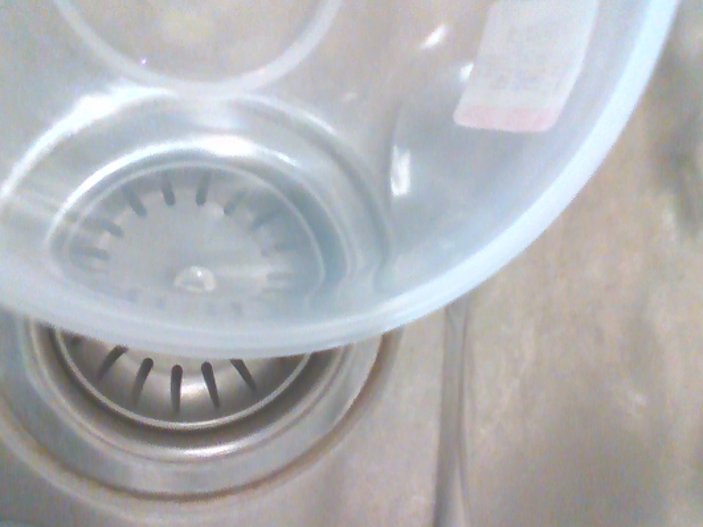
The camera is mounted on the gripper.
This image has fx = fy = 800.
what depth is point <358, 363> at -> 23.4 centimetres
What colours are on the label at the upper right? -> The label is mostly white with a pink band along its lower edge.
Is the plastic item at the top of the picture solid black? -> No, it is clear and see-through with a pale bluish rim.
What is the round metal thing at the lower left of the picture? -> A sink drain strainer
What's the distance to the drain @ <192, 387> from the camera position? -> 23.3 centimetres
What is the depth value of point <208, 137>? -> 21.5 centimetres
